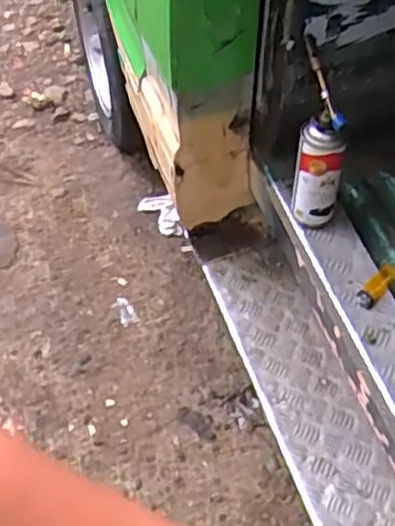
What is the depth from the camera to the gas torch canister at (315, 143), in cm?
101.9
